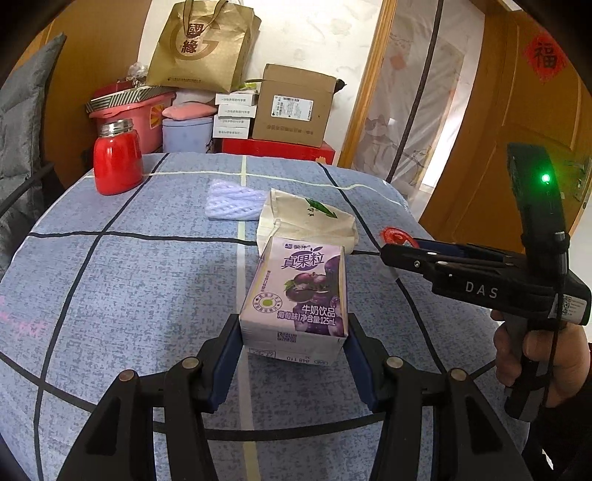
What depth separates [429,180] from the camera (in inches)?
51.07

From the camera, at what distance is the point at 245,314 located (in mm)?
103

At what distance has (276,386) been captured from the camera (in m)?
0.121

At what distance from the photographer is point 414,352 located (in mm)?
156

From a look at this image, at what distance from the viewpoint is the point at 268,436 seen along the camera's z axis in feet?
0.316

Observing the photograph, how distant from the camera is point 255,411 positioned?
0.106 meters

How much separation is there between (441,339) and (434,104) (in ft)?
4.744

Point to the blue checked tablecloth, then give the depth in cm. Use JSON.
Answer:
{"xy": [130, 289], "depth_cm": 14.6}

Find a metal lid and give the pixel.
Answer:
[116, 127]

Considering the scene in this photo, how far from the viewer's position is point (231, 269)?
0.185m

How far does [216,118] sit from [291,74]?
27.4 centimetres

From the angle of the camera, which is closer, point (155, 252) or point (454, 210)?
point (155, 252)

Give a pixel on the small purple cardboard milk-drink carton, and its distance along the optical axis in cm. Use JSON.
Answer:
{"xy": [298, 296], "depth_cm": 11.4}

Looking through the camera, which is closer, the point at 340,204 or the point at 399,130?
the point at 340,204

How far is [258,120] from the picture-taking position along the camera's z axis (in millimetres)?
628

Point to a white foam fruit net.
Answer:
[233, 202]

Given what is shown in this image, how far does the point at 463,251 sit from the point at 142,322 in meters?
0.269

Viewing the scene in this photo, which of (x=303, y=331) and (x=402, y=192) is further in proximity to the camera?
(x=402, y=192)

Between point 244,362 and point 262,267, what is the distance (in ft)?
0.201

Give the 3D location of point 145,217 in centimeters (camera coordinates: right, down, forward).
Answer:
(-16.5, -4.6, 21.3)

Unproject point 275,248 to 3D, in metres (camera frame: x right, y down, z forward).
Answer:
(-0.011, -0.007, 0.145)
